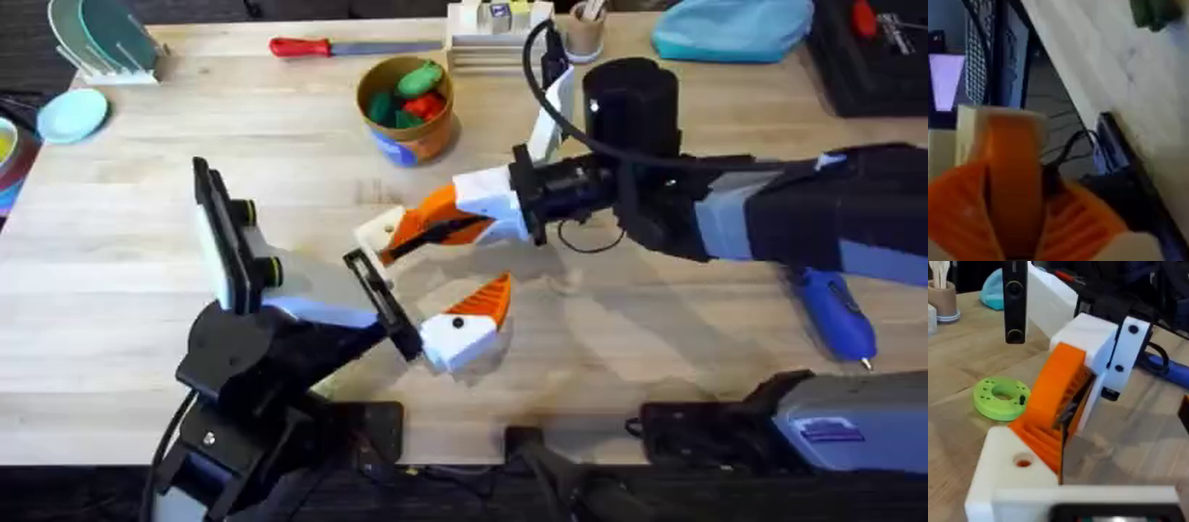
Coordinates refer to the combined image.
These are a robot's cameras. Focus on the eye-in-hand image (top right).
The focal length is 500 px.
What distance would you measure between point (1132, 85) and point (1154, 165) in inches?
2.88

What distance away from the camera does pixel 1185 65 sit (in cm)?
35.3

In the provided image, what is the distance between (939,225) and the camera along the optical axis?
160 mm

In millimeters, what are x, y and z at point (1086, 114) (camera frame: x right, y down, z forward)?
(32, -19, 584)

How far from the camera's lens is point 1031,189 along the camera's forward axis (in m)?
0.181

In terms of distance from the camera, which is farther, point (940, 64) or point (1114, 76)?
point (940, 64)

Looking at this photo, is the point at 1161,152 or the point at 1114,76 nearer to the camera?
the point at 1161,152

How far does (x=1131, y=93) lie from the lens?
452 mm

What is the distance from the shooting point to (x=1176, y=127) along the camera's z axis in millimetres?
380

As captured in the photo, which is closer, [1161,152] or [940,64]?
[1161,152]

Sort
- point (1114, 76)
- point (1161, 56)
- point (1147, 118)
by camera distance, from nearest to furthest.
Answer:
point (1161, 56) → point (1147, 118) → point (1114, 76)

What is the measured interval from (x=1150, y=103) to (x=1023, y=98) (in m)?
0.667

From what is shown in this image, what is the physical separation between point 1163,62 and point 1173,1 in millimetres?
49

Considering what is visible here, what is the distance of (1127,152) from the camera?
1.541 feet

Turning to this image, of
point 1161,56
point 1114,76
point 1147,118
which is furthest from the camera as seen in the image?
point 1114,76

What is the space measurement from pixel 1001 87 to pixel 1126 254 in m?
1.034

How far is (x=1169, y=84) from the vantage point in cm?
38.1

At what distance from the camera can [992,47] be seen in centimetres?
111.2

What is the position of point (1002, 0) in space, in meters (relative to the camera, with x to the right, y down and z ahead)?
(-0.107, -0.248, 0.952)

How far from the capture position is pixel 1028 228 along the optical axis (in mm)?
177

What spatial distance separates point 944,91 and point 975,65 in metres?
0.742

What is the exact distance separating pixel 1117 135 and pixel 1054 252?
33.1 cm

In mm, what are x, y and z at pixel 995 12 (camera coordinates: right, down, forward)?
(-130, -238, 1004)
